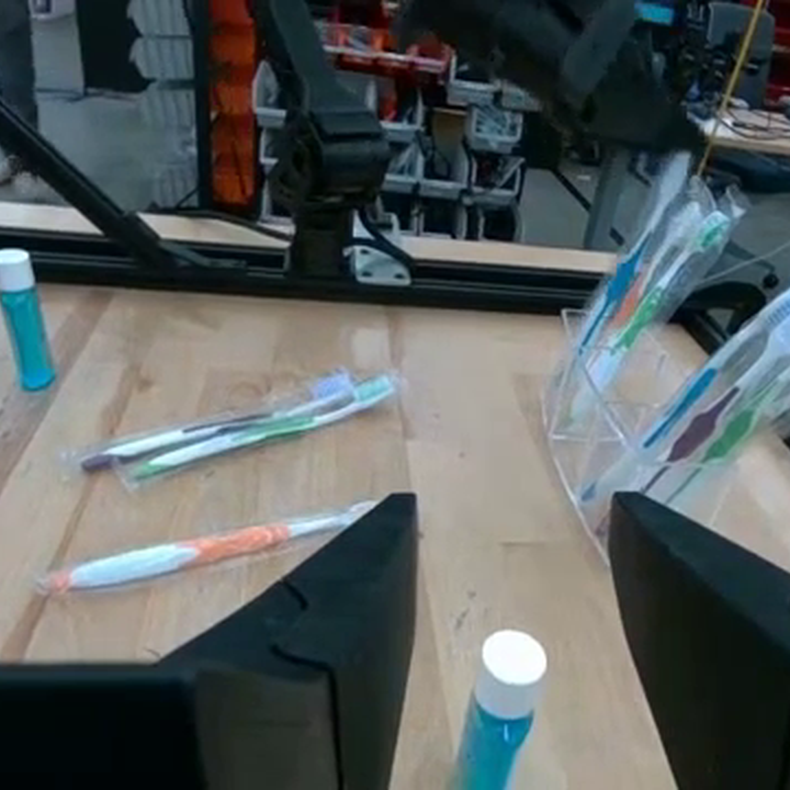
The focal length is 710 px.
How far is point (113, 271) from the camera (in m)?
0.608
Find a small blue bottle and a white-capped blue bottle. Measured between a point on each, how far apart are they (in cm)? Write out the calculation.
Small blue bottle: pixel (14, 281), depth ≈ 44.0 cm
White-capped blue bottle: pixel (512, 650), depth ≈ 24.3 cm
Difference across the image ≈ 33.3 cm
Depth difference = 44.0 - 24.3 = 19.7 cm
Distance = sqrt(difference across the image^2 + depth difference^2) = sqrt(33.3^2 + 19.7^2) = 38.7 cm
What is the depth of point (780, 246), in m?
3.441
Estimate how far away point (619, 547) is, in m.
0.102
